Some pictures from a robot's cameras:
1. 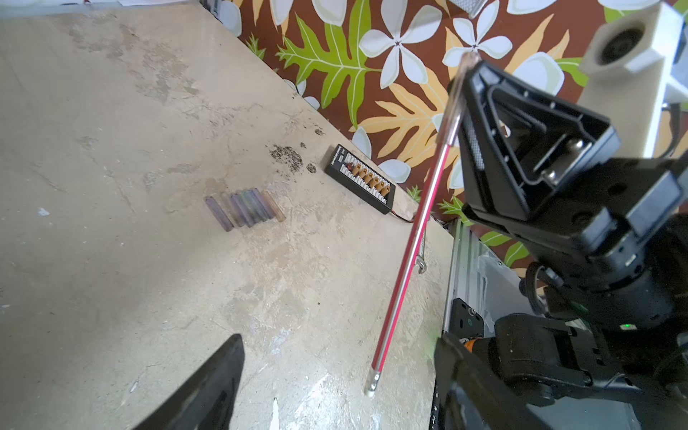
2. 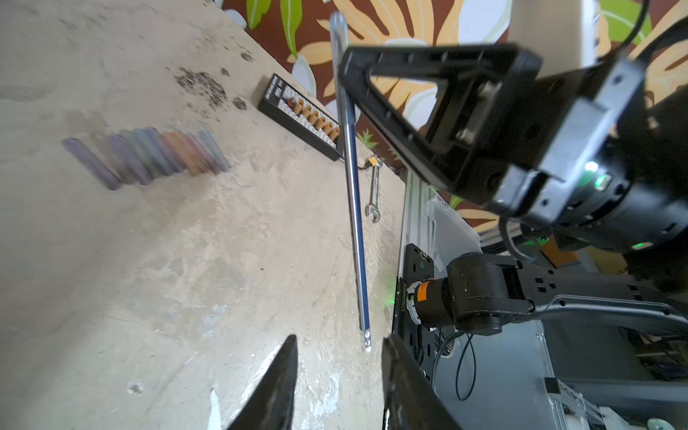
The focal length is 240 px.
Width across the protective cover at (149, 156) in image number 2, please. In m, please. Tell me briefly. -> roughly 0.054 metres
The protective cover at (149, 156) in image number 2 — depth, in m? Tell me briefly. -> About 0.232 metres from the camera.
